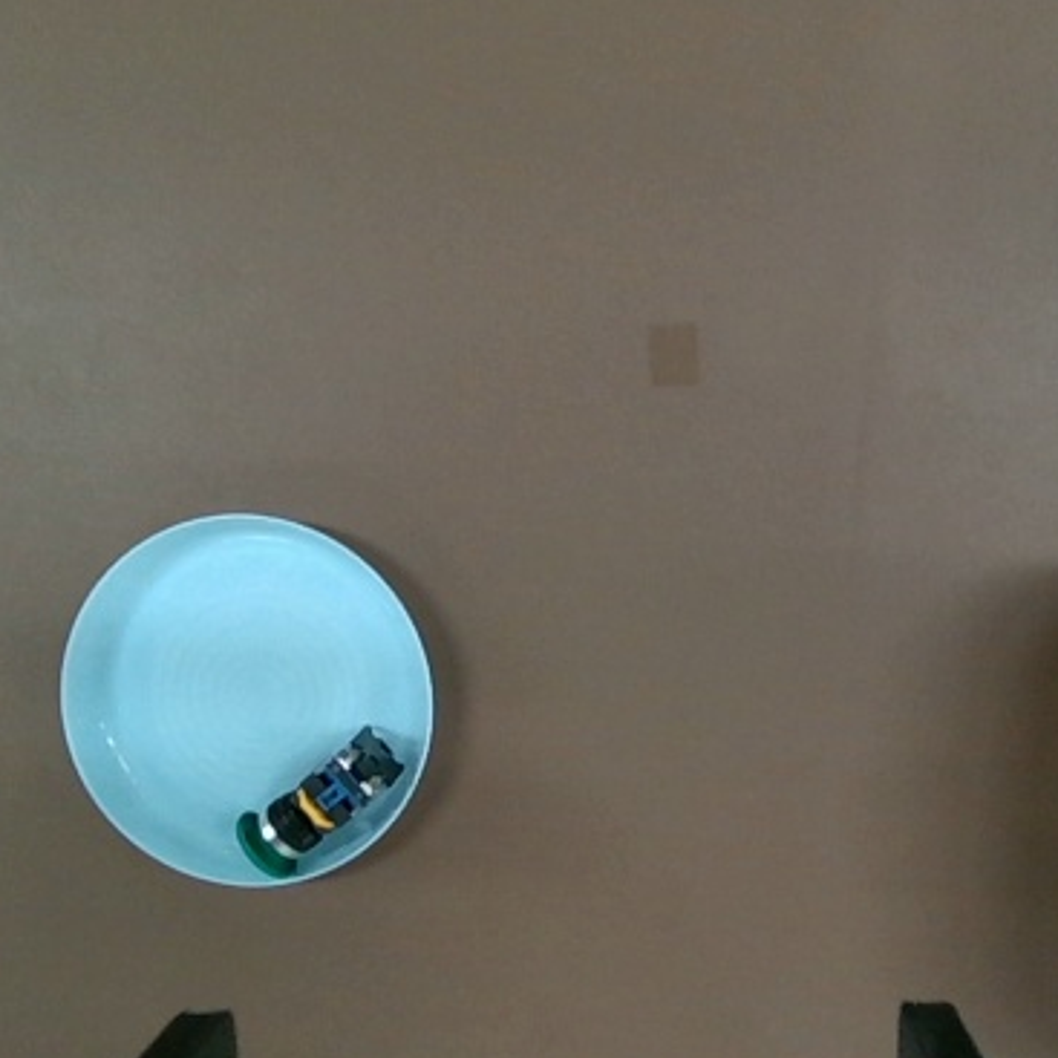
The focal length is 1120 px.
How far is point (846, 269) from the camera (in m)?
0.537
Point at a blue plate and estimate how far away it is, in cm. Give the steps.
Pixel: (237, 647)
Opposite edges: (61, 701), (430, 701)
Span in pixels = 430 − 61 = 369 px
Real span ≈ 18.5 cm
Distance from the camera = focal length × real span ÷ span in pixels = 1120 × 18.5 ÷ 369 = 56.2 cm
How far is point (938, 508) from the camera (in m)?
0.546
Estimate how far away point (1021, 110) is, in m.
0.527
